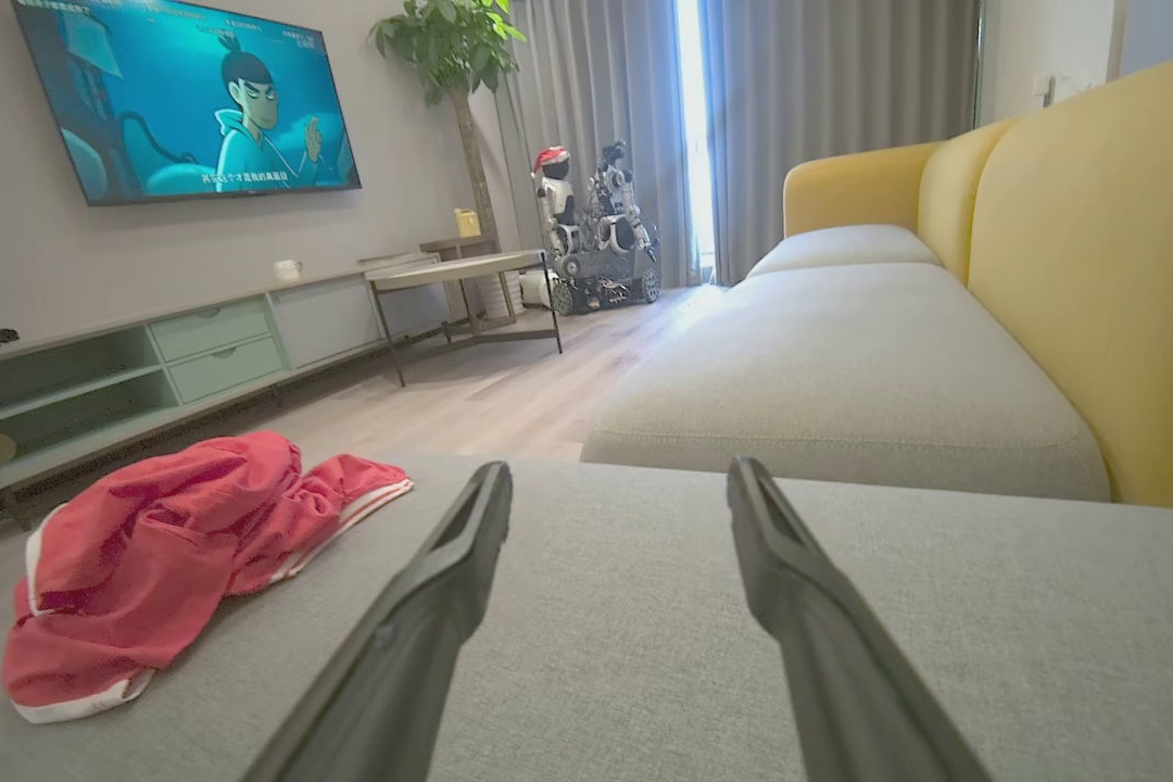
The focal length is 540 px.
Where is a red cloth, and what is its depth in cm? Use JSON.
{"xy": [203, 522], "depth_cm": 33.8}
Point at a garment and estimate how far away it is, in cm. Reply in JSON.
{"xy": [251, 166], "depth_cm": 222.4}
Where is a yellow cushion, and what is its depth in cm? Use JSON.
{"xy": [1139, 262], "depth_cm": 47.7}
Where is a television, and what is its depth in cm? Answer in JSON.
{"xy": [189, 88], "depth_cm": 198.3}
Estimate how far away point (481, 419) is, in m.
1.779
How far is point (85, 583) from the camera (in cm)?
30.2
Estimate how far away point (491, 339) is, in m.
2.701
